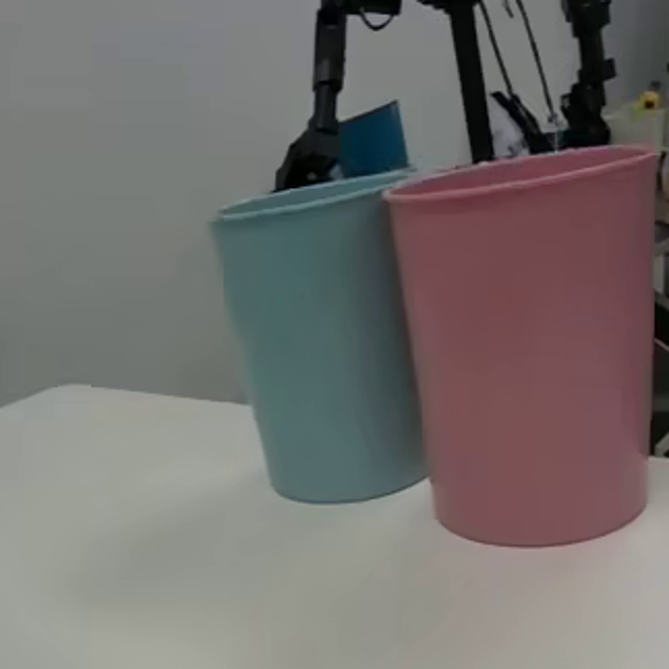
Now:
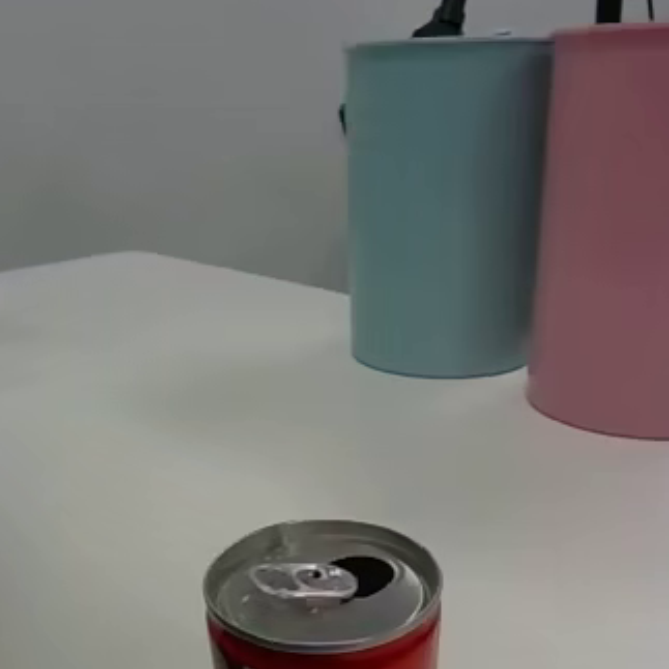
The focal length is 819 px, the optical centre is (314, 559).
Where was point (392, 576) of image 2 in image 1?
out of view
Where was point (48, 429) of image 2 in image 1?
out of view
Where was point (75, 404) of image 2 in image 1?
[7, 589]
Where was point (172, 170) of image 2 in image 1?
[97, 283]
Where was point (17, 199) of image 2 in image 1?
out of view
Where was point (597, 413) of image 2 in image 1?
[496, 529]
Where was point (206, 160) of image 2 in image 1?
[128, 267]
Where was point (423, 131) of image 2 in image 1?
[289, 287]
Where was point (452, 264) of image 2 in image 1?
[341, 398]
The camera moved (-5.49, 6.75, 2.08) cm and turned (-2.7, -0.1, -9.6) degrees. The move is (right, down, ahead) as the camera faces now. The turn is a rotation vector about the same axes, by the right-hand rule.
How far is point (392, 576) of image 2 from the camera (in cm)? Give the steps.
Match in image 1: out of view, so can't triangulate
Estimated depth ≈ 18.3 cm
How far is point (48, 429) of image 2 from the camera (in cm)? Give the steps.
Match in image 1: out of view, so can't triangulate
Estimated depth ≈ 54.8 cm
